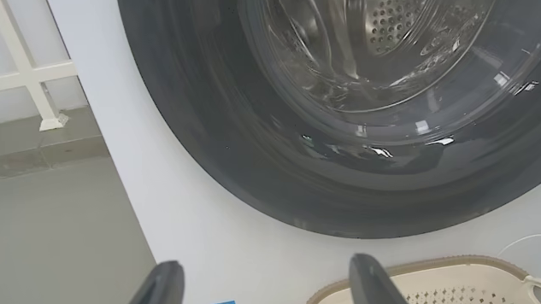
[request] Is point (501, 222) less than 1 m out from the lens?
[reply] Yes
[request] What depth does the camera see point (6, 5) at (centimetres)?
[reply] Approximately 91.9 cm
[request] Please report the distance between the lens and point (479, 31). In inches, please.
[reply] Approximately 17.9 in
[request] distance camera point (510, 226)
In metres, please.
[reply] Approximately 0.539 m
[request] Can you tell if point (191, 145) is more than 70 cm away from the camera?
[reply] No
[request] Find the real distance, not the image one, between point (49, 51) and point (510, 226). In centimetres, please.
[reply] Approximately 98.5 cm
